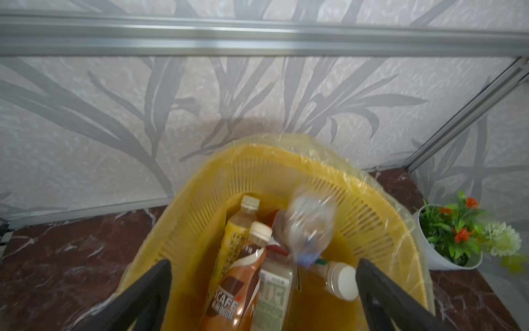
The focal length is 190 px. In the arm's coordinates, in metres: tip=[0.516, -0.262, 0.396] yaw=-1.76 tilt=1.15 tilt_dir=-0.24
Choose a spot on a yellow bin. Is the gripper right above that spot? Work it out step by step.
Yellow bin: pixel (372, 200)
Where the gripper would land: (248, 304)
Offset right in the image ≈ 0.141 m
Offset up in the image ≈ 0.087 m
Image right, in the arm's axes = (cos(yaw), sin(yaw)) = (cos(-1.76), sin(-1.76)) = (-0.188, -0.982)
Image up, in the arm's axes = (-sin(yaw), cos(yaw)) = (0.982, -0.188)
Move = offset right × image right + offset up × image up = 0.141 × (-0.188, -0.982) + 0.087 × (0.982, -0.188) = (0.059, -0.155) m
Goal = tip + move = (0.516, -0.262) + (0.059, -0.155) = (0.575, -0.417) m
Distance to move = √(0.059² + (-0.155)²) = 0.166 m
Lined up (within 0.02 m)? 0.166 ≥ 0.02, so no
